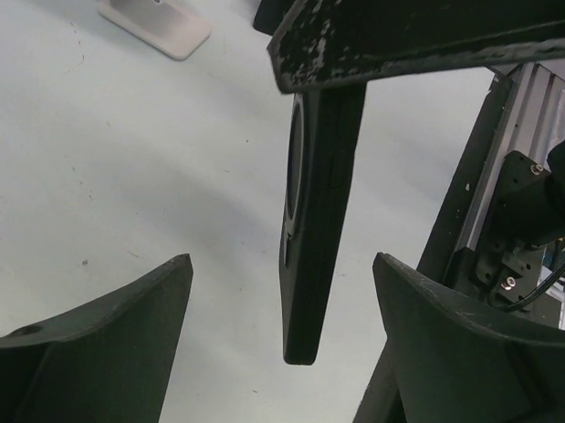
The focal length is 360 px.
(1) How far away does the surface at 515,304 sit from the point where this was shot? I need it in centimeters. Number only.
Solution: 32.4
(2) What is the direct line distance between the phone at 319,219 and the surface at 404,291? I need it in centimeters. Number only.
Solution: 3.4
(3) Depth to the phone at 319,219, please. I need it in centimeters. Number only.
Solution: 10.7
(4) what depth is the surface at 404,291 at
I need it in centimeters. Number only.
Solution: 10.7
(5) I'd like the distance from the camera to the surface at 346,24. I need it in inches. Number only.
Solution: 3.0
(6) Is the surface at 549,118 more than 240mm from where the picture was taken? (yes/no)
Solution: Yes.
